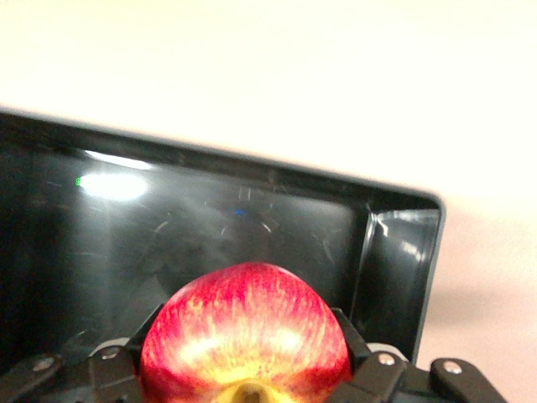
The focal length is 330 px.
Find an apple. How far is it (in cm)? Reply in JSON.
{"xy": [245, 335], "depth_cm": 9.9}
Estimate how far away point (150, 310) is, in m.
0.286
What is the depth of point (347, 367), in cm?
10.7
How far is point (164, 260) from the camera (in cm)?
28.6
